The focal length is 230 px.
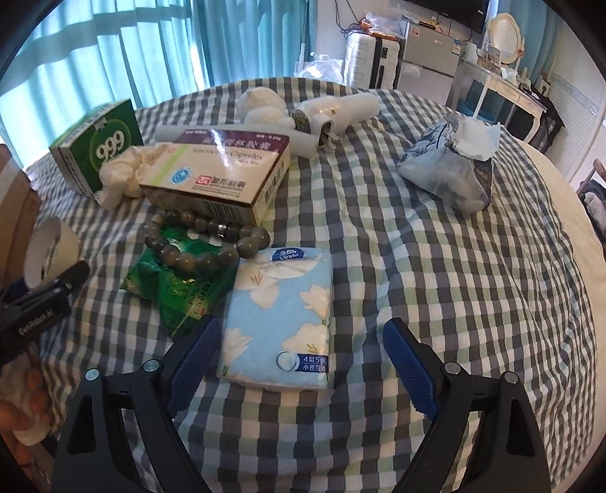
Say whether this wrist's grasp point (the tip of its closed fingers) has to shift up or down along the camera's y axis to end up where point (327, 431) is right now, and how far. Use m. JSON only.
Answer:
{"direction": "down", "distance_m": 0.048}

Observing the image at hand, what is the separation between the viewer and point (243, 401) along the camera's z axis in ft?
0.32

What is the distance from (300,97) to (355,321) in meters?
0.25

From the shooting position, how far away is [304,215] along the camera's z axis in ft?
0.50

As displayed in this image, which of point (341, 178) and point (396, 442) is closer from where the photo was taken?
point (396, 442)

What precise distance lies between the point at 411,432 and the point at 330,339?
0.237ft

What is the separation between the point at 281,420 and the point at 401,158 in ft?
0.69

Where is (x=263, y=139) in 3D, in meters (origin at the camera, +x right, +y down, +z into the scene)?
(-0.029, -0.084, 0.156)

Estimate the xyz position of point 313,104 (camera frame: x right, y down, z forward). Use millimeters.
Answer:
(10, -132, 176)

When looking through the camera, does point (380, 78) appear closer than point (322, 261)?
No

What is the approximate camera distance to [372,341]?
0.11 metres

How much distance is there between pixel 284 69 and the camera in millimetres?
1356

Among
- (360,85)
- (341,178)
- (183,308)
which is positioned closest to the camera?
(183,308)

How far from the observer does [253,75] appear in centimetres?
139.2

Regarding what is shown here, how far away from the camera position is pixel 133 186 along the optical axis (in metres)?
0.16

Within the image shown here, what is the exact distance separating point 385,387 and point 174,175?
0.19 metres

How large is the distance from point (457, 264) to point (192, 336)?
0.521ft

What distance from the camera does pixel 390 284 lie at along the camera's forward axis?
4.95 inches

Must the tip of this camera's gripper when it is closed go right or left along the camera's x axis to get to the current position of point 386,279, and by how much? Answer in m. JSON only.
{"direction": "right", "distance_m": 0.048}

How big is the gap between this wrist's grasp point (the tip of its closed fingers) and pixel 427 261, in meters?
0.08

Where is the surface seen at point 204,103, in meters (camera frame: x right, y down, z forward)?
(-0.122, -0.187, 0.228)

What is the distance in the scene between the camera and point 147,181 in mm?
141

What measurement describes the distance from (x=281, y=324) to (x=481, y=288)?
0.449 ft

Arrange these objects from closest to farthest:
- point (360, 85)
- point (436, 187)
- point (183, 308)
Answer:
point (183, 308) < point (436, 187) < point (360, 85)

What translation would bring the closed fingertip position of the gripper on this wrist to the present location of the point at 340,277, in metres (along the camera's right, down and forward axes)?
(0.020, -0.023, 0.002)

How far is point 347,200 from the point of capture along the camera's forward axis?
161 mm

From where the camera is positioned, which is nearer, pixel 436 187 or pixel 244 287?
pixel 244 287
